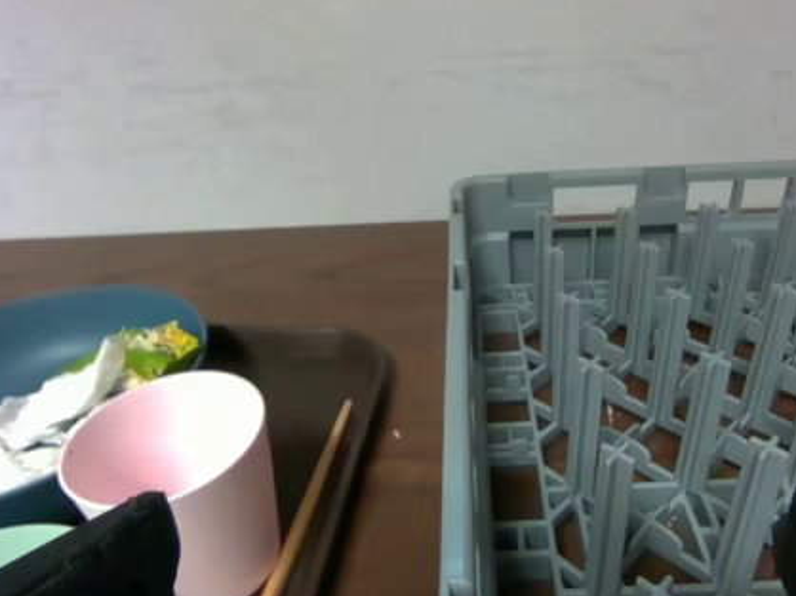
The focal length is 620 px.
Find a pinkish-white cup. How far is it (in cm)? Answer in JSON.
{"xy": [174, 438], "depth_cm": 27.4}
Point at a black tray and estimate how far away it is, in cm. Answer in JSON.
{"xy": [313, 368], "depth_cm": 41.5}
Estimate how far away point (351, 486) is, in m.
0.320
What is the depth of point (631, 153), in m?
0.586
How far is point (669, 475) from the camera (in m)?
0.302
